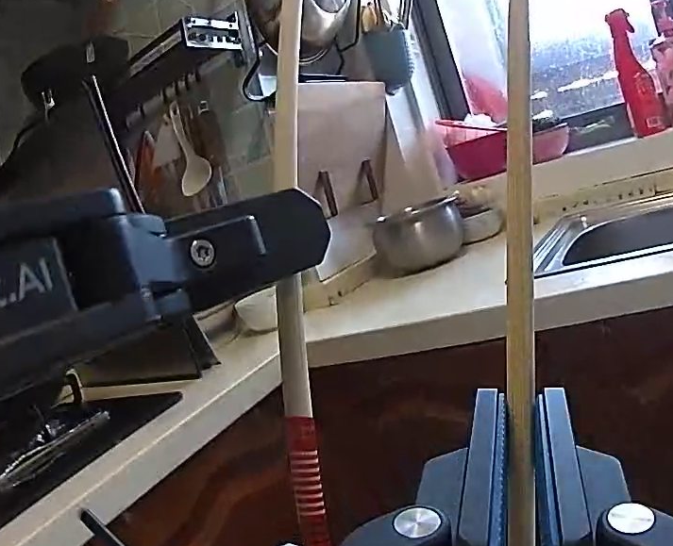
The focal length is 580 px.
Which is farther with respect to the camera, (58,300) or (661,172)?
(661,172)

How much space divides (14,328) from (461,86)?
1.81 metres

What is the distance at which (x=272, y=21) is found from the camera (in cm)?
130.6

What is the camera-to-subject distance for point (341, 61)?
1.53 meters

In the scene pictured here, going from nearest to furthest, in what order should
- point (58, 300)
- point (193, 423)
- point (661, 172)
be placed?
point (58, 300)
point (193, 423)
point (661, 172)

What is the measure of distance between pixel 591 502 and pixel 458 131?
1.65 metres

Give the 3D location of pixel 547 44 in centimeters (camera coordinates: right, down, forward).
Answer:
(66.2, -76.1, 172.6)

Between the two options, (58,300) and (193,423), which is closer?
(58,300)

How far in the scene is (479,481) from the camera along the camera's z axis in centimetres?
9.0

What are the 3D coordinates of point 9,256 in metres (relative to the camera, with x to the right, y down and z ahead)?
(-0.078, -0.003, 0.121)

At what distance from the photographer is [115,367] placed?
46.76 inches

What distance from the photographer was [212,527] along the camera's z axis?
801 mm

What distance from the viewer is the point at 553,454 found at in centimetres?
9.3

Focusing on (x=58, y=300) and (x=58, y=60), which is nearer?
(x=58, y=300)

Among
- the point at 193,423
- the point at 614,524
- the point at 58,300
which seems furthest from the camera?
the point at 193,423

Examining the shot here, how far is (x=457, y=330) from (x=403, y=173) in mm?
759

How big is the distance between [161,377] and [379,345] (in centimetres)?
45.0

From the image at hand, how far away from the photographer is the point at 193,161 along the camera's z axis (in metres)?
1.39

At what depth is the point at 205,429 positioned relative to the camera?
32.34 inches

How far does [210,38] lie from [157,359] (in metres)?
0.72

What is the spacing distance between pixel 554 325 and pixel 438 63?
127.4cm

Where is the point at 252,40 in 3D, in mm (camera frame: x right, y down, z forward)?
(-228, -548, 1326)

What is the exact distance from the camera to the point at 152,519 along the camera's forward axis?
0.73 metres
